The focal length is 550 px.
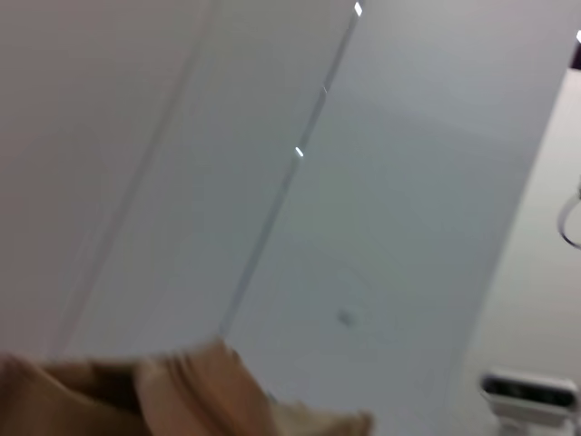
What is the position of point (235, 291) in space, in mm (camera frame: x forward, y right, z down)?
(1010, -89, 129)

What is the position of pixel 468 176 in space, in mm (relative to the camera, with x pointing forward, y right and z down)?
(994, 330, -79)

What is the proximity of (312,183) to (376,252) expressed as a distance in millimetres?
177

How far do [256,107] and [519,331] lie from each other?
108.1cm

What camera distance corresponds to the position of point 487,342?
1.56 m

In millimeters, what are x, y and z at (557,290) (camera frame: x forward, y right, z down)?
(1564, 765, 195)

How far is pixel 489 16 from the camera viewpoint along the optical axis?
3.425 ft

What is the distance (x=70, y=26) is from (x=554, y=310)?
57.69 inches

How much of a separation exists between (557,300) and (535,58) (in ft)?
2.67

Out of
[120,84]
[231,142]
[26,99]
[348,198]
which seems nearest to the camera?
[26,99]

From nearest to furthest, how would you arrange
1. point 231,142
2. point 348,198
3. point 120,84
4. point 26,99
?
1. point 26,99
2. point 120,84
3. point 231,142
4. point 348,198

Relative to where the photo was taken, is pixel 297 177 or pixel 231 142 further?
pixel 297 177

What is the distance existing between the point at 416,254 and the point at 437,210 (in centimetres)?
8.9

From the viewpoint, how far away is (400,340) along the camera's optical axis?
0.96 meters

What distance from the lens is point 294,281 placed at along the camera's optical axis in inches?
39.70

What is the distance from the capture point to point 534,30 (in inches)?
40.20

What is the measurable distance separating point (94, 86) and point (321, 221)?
0.54 metres

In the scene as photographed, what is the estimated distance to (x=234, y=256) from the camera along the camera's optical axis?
98.8 centimetres

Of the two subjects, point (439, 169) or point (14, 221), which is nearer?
point (14, 221)

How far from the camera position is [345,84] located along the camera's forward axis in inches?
42.22

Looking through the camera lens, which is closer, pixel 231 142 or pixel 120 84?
pixel 120 84

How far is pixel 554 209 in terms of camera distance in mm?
1599

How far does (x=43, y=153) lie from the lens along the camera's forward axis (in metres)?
0.55
